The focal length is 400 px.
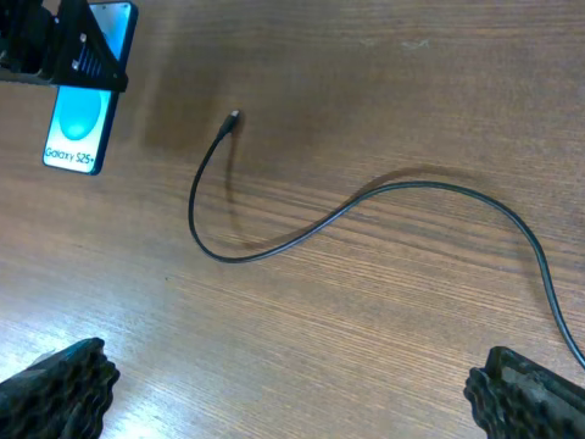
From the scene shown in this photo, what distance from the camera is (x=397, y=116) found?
319 millimetres

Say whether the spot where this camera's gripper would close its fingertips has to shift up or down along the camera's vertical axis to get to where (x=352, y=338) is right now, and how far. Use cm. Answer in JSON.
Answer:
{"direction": "down", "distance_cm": 5.6}

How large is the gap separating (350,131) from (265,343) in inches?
7.51

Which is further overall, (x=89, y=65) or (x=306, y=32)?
(x=306, y=32)

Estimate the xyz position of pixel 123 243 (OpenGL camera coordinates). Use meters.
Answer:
(-0.171, -0.024, -0.403)

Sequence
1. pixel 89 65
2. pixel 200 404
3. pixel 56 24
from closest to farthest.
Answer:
pixel 56 24 < pixel 89 65 < pixel 200 404

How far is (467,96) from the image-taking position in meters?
0.302

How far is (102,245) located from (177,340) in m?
0.134

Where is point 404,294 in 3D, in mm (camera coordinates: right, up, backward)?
(83, -56, -294)

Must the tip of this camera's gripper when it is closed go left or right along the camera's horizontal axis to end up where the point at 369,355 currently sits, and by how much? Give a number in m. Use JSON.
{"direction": "right", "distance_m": 0.057}

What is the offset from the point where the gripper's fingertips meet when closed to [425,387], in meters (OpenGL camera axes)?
(0.094, -0.084, -0.183)

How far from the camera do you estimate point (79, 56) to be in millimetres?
290

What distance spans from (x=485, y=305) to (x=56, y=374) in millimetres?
268

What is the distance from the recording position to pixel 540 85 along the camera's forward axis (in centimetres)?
28.4

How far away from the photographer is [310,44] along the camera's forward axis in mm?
362

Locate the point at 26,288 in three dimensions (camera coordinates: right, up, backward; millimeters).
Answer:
(-298, -77, -444)

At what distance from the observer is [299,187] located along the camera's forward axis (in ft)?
1.117

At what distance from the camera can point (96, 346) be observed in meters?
0.091

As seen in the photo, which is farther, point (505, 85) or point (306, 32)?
point (306, 32)

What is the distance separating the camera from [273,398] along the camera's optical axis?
317 millimetres

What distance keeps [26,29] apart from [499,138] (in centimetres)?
33.6

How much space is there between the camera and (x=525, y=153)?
28.0 cm

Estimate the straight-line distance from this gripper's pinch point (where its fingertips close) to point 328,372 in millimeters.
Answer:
228

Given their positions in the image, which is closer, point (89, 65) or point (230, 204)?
point (89, 65)

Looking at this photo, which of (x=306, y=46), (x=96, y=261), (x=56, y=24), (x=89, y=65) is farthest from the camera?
(x=96, y=261)

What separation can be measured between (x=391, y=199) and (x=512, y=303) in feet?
0.365

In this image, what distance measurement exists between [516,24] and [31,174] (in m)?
0.524
